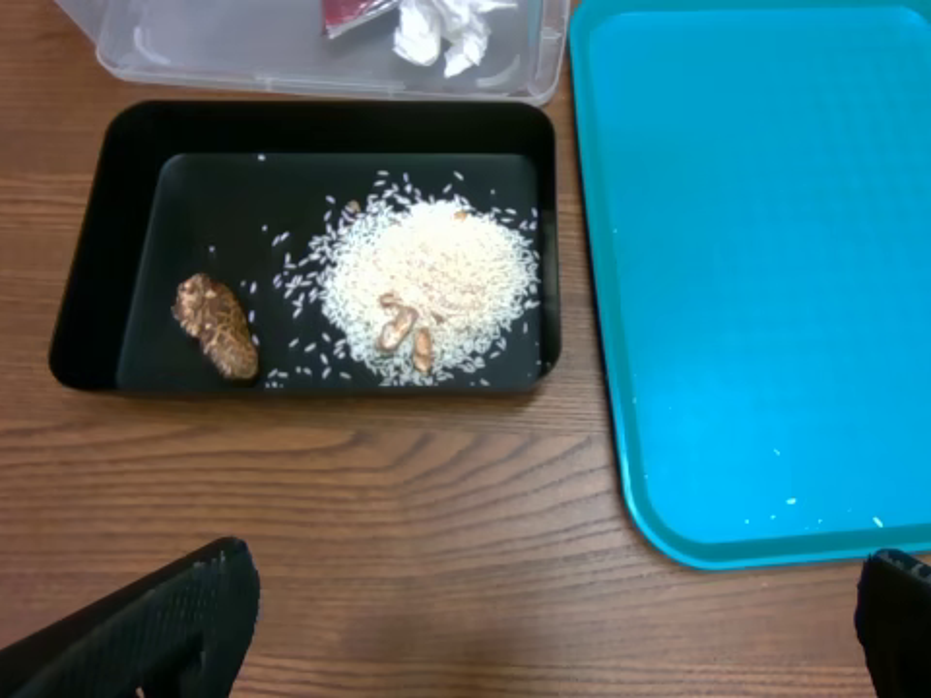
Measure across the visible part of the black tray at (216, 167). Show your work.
Physical span ≈ 17.9 cm
Opposite edges: (305, 103), (305, 392)
Span in the image = 392 - 103 = 289 px
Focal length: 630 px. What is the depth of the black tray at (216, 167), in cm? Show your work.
Depth = focal length * physical span / span in the image = 630 * 17.9 / 289 = 39.0 cm
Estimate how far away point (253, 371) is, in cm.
35.1
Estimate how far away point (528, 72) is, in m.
0.44
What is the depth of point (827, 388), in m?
0.38
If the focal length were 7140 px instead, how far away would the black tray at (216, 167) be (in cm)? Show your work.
Depth = focal length * physical span / span in the image = 7140 * 17.9 / 289 = 442.2 cm
